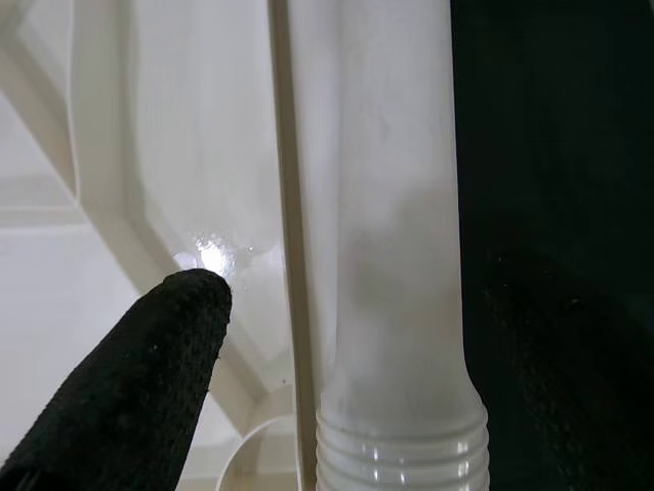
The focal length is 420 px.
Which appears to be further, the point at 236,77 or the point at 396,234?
the point at 236,77

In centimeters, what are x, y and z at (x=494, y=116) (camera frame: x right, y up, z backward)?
(7.1, 5.5, -17.4)

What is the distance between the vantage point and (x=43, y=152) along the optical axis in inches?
5.77

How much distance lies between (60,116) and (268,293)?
0.099 metres

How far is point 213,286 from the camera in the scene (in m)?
0.092

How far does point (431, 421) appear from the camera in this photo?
0.101 meters

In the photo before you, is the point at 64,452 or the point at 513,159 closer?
the point at 64,452

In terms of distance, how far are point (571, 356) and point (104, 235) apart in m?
0.154

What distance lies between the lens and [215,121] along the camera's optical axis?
16.6 centimetres

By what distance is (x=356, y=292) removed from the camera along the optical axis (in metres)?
0.119

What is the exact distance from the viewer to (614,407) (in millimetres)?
58

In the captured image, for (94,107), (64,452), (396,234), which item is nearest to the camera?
(64,452)

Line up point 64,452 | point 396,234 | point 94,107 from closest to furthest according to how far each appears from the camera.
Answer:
point 64,452, point 396,234, point 94,107

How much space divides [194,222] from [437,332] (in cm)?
10.5

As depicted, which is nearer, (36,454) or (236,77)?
(36,454)

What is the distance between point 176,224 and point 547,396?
14.0 cm

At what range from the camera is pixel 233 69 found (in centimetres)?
16.2

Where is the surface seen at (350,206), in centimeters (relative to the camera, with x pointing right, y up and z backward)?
(0.7, 1.2, -12.3)

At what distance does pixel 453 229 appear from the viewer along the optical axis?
11.7cm

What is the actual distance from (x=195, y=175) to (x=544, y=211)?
0.148 m

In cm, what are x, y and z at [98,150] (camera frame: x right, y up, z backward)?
(-8.5, 3.6, -15.4)

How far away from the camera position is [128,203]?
0.164 metres
